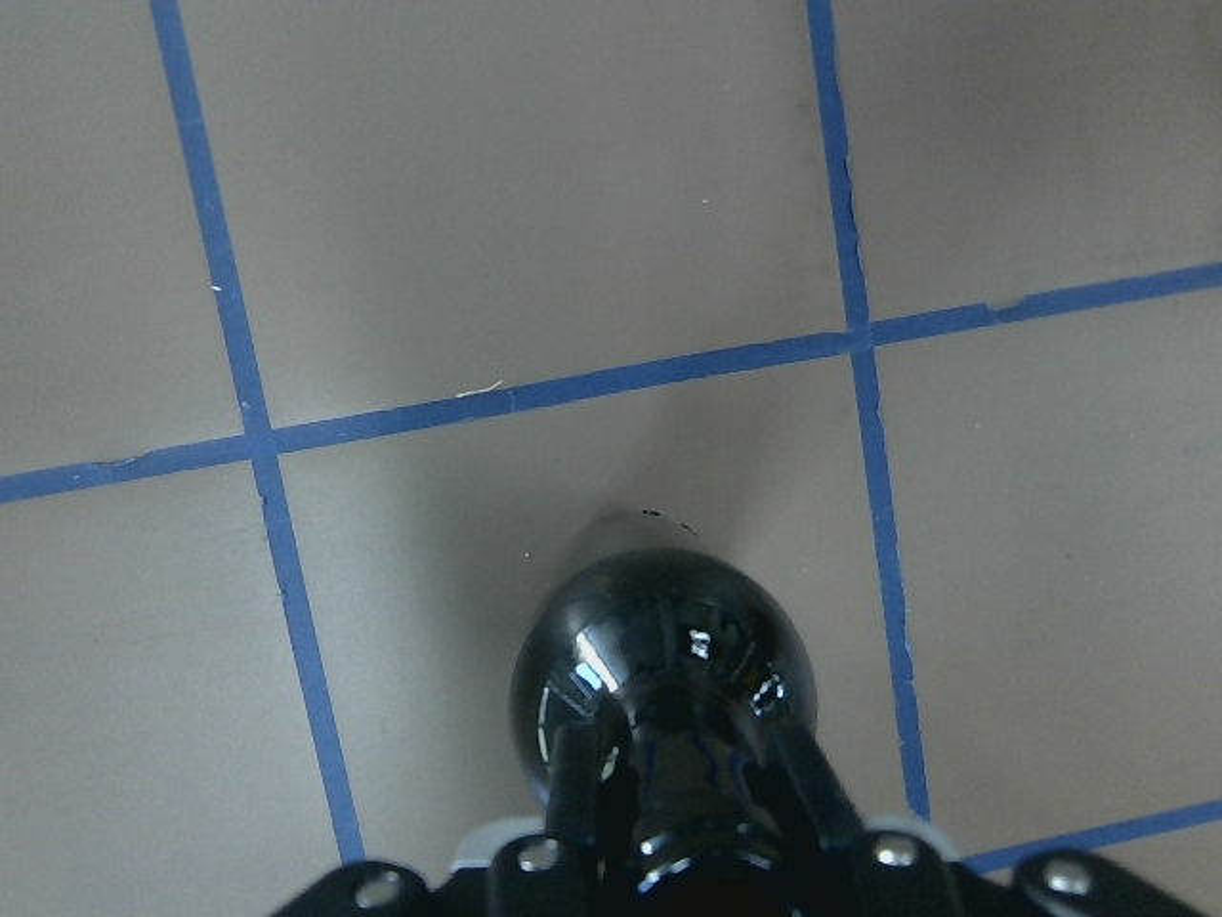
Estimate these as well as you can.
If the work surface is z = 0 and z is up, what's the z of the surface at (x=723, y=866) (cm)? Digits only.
24.0

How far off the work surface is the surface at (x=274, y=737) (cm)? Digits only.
0.0

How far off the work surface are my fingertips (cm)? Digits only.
20.3

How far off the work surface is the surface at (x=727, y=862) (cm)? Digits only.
24.0

